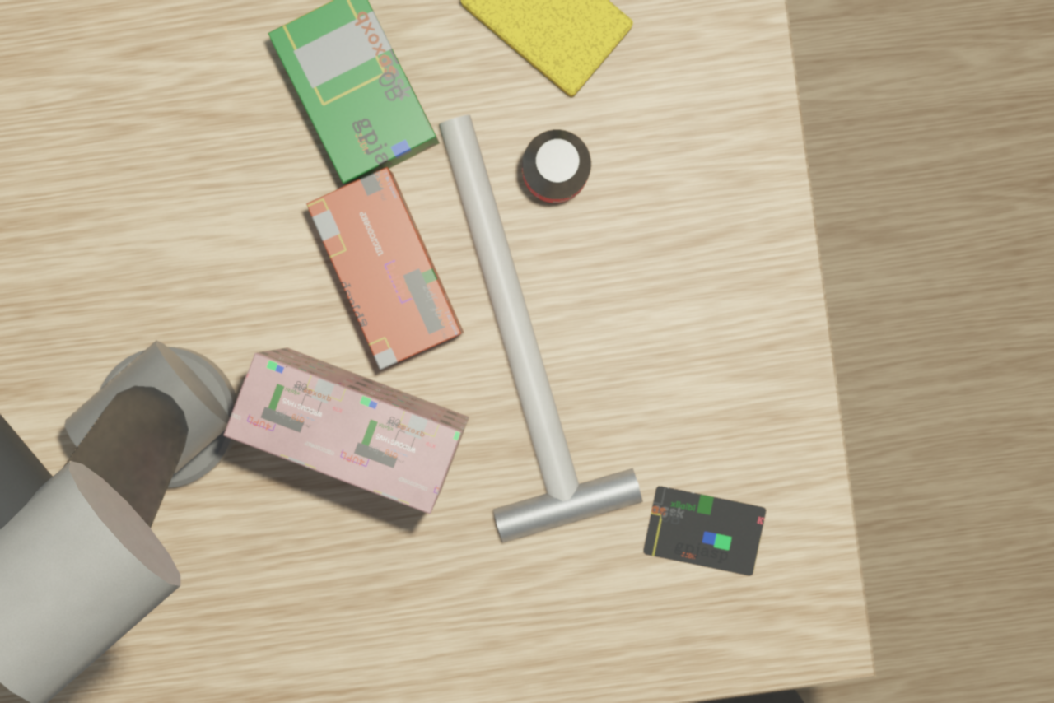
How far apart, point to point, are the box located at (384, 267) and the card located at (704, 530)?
around 1.0 feet
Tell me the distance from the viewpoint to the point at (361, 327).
around 5.4 feet
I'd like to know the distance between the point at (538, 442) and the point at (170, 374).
around 0.9 feet
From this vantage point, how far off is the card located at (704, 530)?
around 5.7 feet
